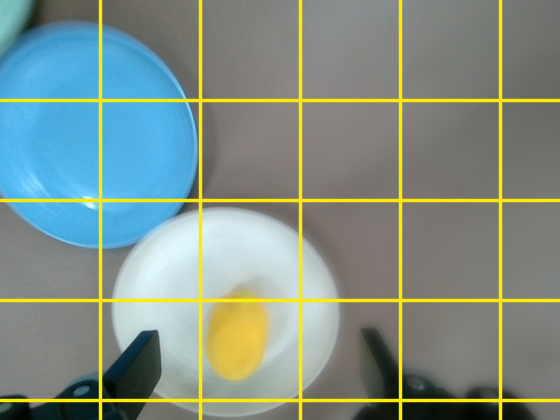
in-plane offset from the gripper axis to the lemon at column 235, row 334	left 29 mm, down 65 mm
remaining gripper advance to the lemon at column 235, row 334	129 mm
